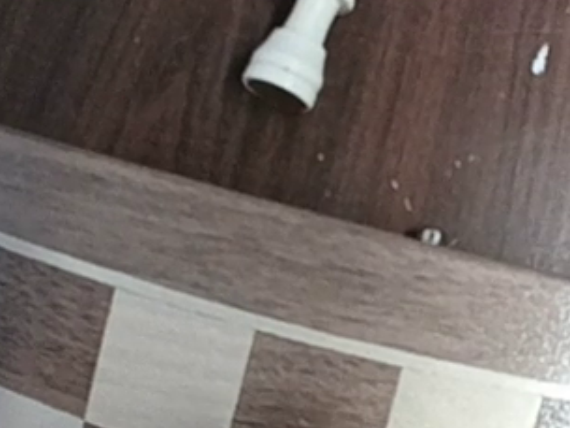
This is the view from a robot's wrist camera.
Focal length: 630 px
From the camera, the spot at pixel (144, 23) is more distant than the spot at pixel (90, 350) by 3.4 cm.
From the camera, the spot at pixel (36, 99) is more distant than the spot at pixel (79, 210) by 3.0 cm.
From the camera, the spot at pixel (490, 45) is more distant than the spot at pixel (118, 249) by 2.5 cm.
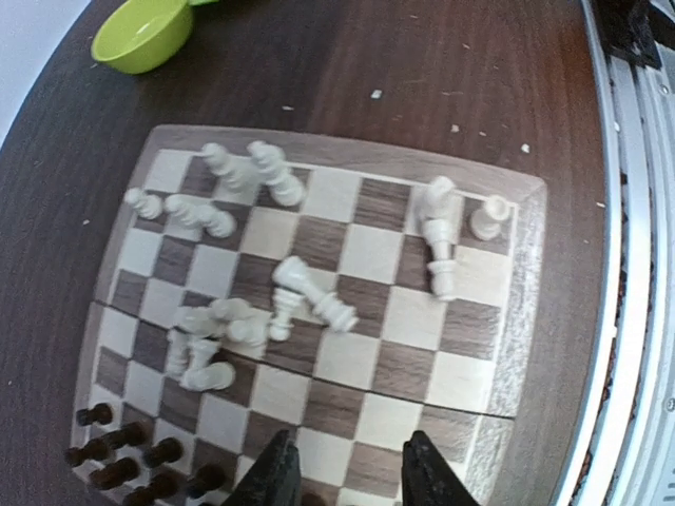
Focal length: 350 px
From the camera, the spot at pixel (69, 144) is more distant than the spot at pixel (265, 151) by 13.0 cm.
From the camera, the spot at pixel (560, 120) is more distant than the spot at pixel (584, 314) by 3.0 cm.
From the camera, the spot at pixel (612, 60) is more distant than the spot at pixel (122, 358) by 3.1 cm.
